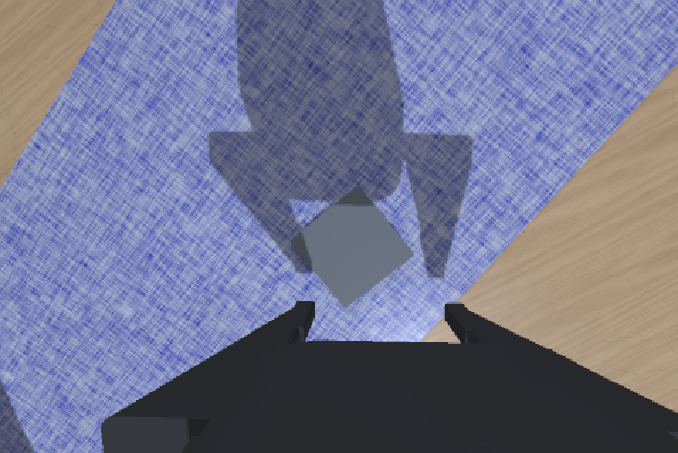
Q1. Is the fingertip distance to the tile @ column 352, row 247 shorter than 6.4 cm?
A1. Yes.

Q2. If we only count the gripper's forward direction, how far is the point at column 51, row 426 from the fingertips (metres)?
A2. Roughly 0.029 m ahead of the tips.

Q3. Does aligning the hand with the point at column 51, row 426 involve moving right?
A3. No.

